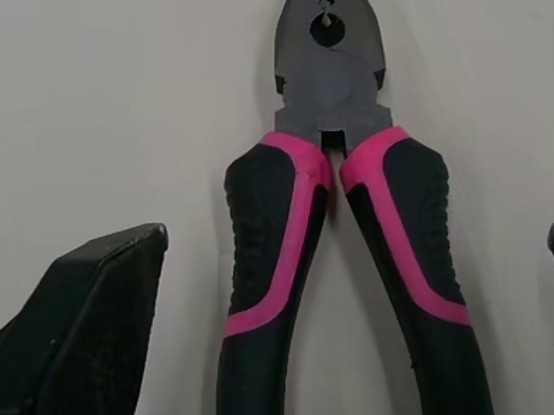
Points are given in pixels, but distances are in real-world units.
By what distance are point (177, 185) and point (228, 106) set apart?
2.5 cm

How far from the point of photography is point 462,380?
10.1 cm

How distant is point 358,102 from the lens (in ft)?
0.417

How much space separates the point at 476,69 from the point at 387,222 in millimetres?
59

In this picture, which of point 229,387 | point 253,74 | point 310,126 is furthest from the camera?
point 253,74

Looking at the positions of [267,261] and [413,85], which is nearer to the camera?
[267,261]

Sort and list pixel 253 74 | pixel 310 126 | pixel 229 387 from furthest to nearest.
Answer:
pixel 253 74 → pixel 310 126 → pixel 229 387

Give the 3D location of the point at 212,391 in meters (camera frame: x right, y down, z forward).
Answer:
(-0.014, 0.040, 0.122)

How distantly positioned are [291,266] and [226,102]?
55 mm

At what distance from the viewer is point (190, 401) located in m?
0.122

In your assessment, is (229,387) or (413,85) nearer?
(229,387)

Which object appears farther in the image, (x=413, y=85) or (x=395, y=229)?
(x=413, y=85)

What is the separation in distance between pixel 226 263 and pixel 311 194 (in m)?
0.029

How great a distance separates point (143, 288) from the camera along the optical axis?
94mm

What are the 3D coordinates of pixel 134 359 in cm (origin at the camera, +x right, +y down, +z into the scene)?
(-2.2, 2.3, 8.7)

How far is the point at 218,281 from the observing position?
13.0 cm

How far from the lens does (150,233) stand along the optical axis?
0.326 ft

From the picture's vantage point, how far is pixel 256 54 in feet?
0.494

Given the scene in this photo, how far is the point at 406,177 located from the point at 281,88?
39 mm

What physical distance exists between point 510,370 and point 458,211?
3.8 centimetres

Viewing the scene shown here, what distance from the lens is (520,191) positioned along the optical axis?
13.1cm

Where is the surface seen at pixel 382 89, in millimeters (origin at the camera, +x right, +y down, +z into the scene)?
(28, -31, 144)

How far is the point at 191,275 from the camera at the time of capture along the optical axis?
131 millimetres
